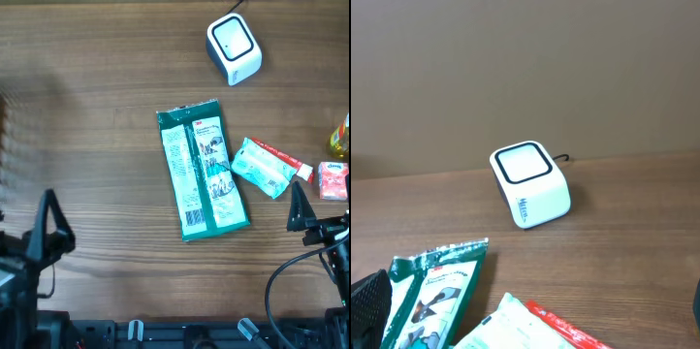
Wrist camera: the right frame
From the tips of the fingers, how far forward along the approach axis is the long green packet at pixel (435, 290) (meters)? 0.177 m
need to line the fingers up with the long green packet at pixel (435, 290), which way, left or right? left
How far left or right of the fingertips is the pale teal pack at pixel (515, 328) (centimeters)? left 2.5 cm
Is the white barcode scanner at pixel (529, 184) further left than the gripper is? yes
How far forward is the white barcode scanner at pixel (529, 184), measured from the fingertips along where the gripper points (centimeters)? 32.4 cm
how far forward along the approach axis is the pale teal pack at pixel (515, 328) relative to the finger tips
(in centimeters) 12.2 cm
